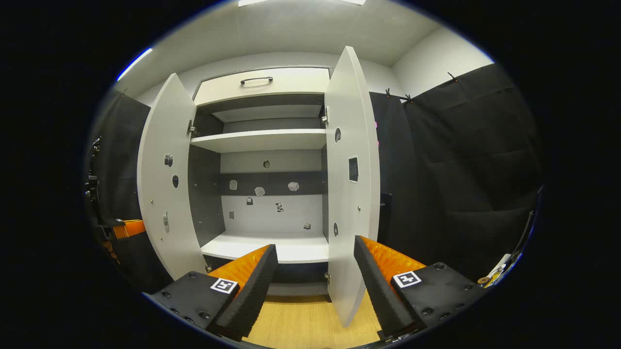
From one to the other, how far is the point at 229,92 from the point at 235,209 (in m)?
0.540

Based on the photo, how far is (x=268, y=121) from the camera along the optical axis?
2.093ft

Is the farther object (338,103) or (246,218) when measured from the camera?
(246,218)

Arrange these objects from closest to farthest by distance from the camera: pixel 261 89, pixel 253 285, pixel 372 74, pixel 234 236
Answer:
pixel 253 285
pixel 261 89
pixel 234 236
pixel 372 74

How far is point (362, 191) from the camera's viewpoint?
8.08 inches

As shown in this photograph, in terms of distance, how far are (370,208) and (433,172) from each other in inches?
35.15

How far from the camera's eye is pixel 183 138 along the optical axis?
32.7 cm

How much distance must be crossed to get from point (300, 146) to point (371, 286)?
0.568 m

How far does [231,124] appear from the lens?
0.607m

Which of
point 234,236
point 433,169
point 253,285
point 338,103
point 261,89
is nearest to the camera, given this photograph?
point 253,285

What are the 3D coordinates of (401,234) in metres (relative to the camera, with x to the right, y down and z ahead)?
(0.571, 0.405, 0.807)

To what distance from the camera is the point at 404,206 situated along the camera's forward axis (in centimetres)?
82.5

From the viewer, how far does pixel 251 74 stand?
0.383 m

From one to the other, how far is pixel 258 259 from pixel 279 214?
1.912 feet

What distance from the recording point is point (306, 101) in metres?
0.469

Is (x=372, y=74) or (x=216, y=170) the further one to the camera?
(x=372, y=74)

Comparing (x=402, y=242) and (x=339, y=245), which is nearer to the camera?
(x=339, y=245)

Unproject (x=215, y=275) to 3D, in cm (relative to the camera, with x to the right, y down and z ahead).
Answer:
(-6.7, 7.7, 7.2)

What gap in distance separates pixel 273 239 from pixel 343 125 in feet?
1.815

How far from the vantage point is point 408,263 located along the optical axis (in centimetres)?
7.9

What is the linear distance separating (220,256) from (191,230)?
0.446 ft

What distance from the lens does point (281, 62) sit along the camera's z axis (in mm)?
929

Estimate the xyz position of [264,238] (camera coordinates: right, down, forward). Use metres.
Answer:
(-0.200, 0.288, 0.590)
